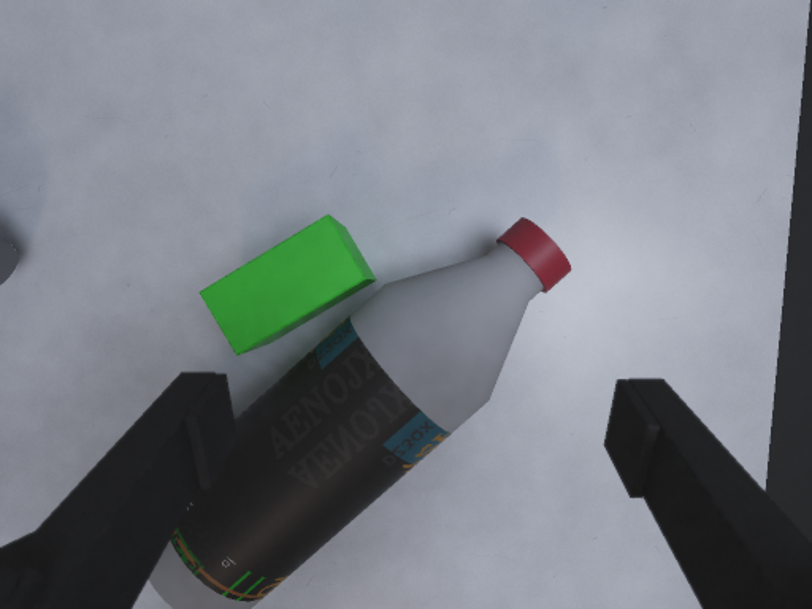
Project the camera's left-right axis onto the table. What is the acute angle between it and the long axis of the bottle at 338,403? Approximately 42 deg.
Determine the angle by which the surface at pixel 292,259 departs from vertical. Approximately 90 deg.
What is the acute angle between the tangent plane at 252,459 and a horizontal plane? Approximately 29 deg.
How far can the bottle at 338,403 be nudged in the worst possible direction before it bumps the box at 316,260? Approximately 0.2 inches.
